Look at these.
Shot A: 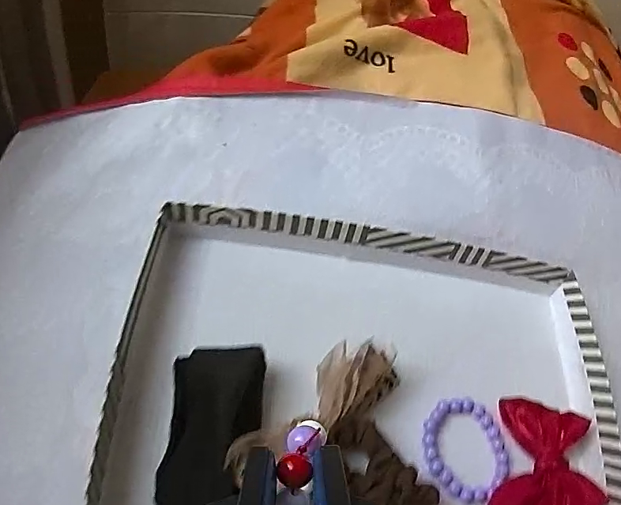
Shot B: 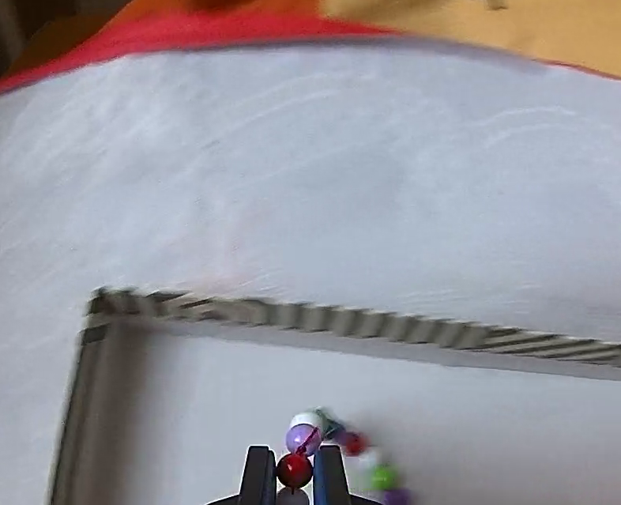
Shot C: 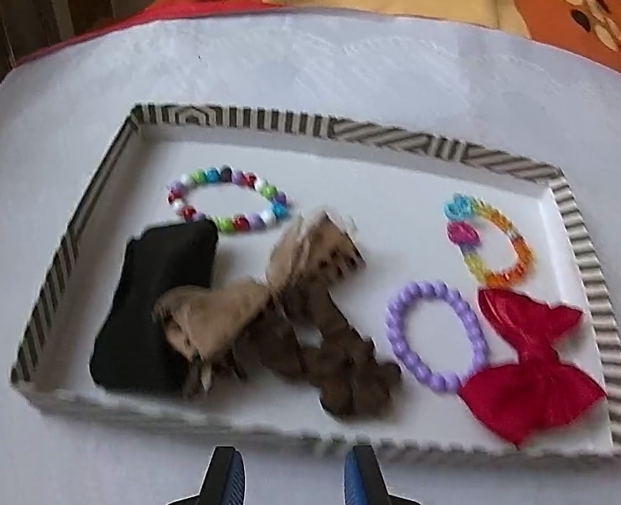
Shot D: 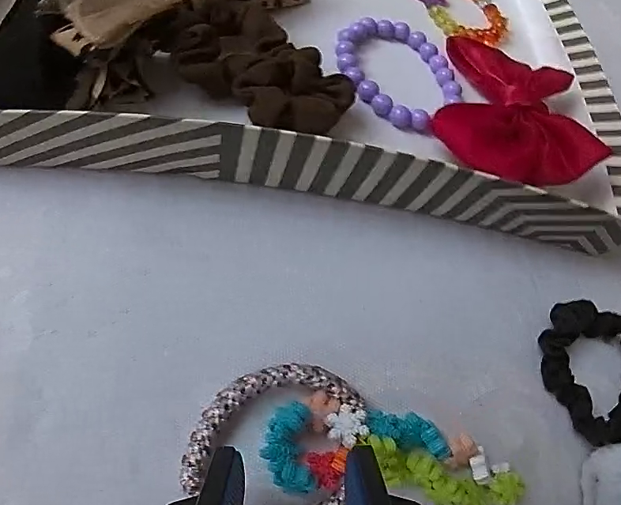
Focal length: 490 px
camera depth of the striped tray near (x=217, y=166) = 16.6 centimetres
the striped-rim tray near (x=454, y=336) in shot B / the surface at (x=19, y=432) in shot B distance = 17.9 centimetres
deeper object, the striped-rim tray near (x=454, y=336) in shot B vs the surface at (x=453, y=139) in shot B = the surface at (x=453, y=139) in shot B
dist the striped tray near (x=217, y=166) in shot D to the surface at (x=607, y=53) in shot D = 32.6 centimetres
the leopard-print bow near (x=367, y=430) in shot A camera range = 26.4 centimetres
